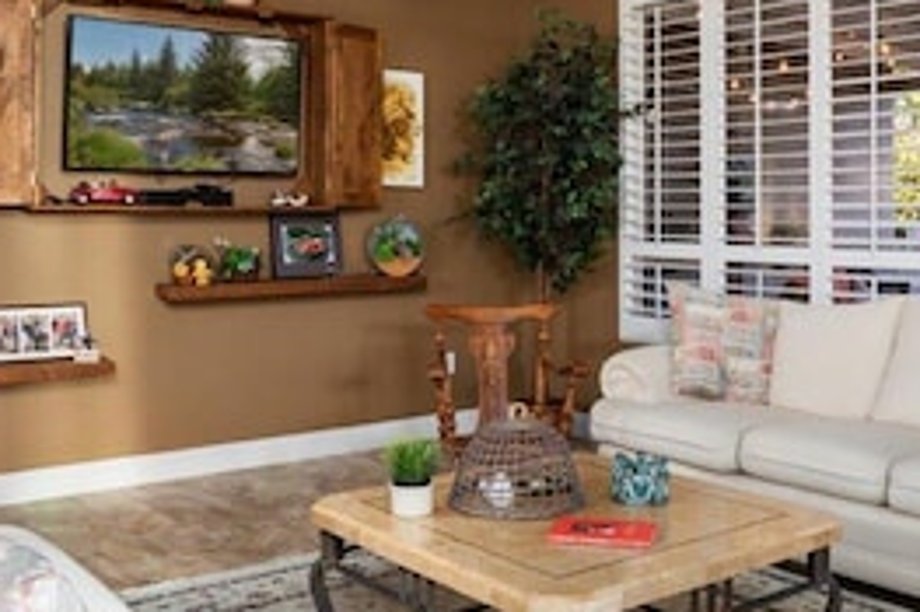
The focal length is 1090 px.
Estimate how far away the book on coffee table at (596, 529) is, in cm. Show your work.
Edges: (548, 528), (657, 534)
True size ≈ 26.7 cm
Size in the image = √((657 - 548)² + (534 - 528)²) = 109 px
Depth = focal length × true size / size in the image = 1090 × 26.7 / 109 = 267.0 cm
